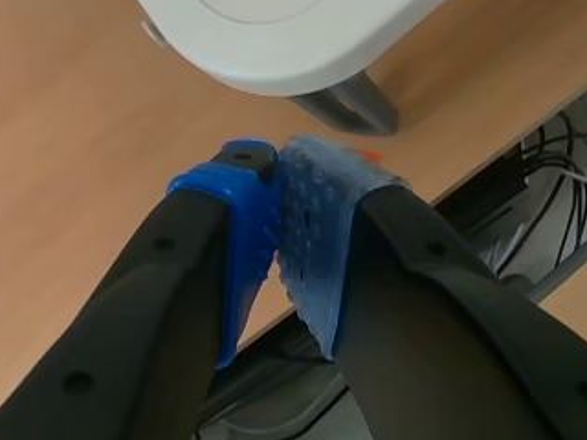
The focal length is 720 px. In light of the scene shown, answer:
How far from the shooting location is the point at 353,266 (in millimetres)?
108

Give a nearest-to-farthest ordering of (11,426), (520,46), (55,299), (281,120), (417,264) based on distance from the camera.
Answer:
(11,426), (417,264), (520,46), (281,120), (55,299)

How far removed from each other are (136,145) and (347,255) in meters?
0.452

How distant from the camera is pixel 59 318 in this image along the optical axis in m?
0.550

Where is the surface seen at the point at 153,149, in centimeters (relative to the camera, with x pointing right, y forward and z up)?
(-10.6, 53.5, 5.3)

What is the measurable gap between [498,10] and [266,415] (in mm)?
829

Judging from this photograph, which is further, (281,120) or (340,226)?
(281,120)

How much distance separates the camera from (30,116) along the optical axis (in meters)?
0.571

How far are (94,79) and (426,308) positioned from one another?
1.679 ft

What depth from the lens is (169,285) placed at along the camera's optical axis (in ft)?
0.278

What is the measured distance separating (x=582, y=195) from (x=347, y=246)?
989 mm

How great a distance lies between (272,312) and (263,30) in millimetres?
272

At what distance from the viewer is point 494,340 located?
77mm

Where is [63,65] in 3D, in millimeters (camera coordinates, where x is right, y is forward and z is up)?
(-187, 565, 126)

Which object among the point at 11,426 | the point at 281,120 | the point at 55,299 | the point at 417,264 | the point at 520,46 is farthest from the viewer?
the point at 55,299

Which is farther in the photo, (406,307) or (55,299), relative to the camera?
(55,299)

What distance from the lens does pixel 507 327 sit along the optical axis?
0.258 feet

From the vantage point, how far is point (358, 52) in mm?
271

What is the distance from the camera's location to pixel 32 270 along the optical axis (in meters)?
0.562

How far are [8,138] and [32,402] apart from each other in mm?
560

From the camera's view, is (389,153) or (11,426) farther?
(389,153)

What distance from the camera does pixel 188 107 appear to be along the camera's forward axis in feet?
1.731

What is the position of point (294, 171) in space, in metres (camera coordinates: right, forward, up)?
(0.000, 0.124, 0.008)
